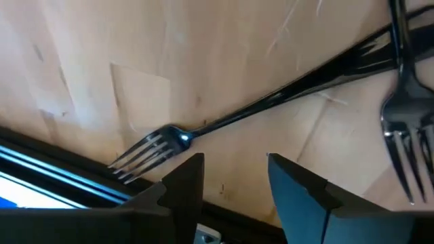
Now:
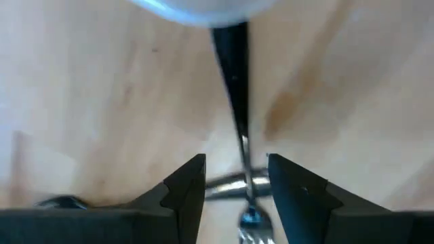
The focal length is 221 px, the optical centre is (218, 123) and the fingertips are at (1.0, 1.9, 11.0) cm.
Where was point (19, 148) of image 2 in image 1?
[115, 81]
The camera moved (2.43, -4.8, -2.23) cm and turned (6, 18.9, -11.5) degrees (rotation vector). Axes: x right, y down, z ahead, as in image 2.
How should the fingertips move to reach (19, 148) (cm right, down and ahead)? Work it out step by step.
In image 1: (115, 81)
Lens distortion: small
With the camera's turn undone = (115, 81) rotated by (-6, -18.9, 11.5) degrees = (22, 65)
Disparity in y = 65 - 148 = -83 px
Pixels from centre = 65 - 123 = -58 px
Depth = (focal length * move down - pixels from centre * move ahead) / disparity = (221 * (-4.8) - (-58) * (-2.23)) / (-83) = (-1060.8 - 129.34) / (-83) = -1190.14 / (-83) = 14.3 cm
Right of the camera ~ -13.1 cm
Down from the camera ~ 1.6 cm
From the fingertips = (right, down, depth) - fingertips = (-13.1, 1.6, 14.3) - (1.0, 1.9, 11.0) = (-14.1, -0.3, 3.3) cm
Between the fingers? no
